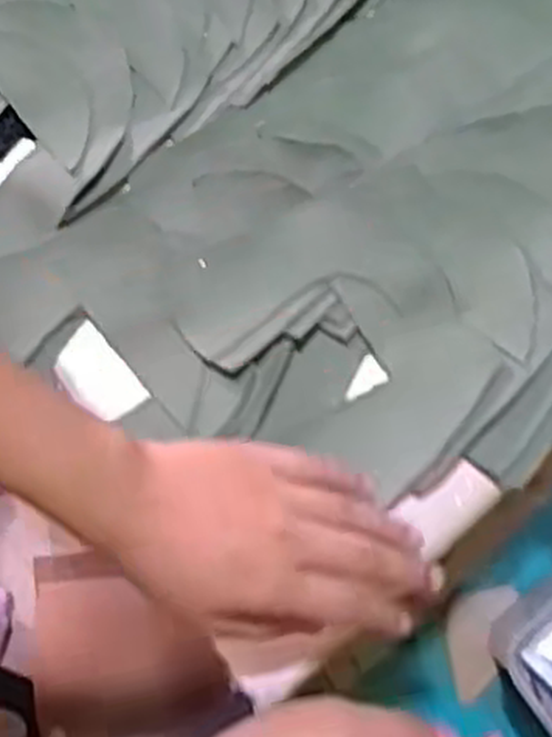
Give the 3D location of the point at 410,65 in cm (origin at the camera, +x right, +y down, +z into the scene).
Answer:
(7.8, -17.4, 51.6)

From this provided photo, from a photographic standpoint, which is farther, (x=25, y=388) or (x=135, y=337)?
(x=135, y=337)

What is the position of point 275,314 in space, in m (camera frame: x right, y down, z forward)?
(-0.001, -0.030, 0.488)

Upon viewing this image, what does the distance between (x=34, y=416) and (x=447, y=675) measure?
1.149 feet

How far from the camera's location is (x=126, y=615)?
118.7 centimetres

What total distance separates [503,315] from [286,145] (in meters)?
0.144

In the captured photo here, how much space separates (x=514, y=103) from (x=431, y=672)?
344 millimetres

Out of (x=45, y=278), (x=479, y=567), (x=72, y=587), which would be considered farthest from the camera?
(x=72, y=587)

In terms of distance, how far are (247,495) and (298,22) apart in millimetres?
271

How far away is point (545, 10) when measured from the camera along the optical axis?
52.6cm

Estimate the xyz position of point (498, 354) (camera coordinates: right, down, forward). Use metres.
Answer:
(0.111, -0.011, 0.493)

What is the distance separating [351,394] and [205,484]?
11.0cm

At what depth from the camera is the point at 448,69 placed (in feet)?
1.685

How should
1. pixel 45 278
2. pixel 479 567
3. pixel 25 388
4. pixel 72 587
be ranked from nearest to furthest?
1. pixel 25 388
2. pixel 45 278
3. pixel 479 567
4. pixel 72 587

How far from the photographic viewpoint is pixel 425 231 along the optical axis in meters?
0.501

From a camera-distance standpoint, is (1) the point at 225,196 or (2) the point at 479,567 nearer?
(1) the point at 225,196

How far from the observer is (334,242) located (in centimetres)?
49.8

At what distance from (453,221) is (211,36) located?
170mm

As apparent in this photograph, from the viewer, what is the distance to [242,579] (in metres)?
0.412

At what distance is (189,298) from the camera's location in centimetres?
48.7

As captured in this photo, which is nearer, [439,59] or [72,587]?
[439,59]

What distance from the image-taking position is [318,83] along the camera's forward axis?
0.511 meters

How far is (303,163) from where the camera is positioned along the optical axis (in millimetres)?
505
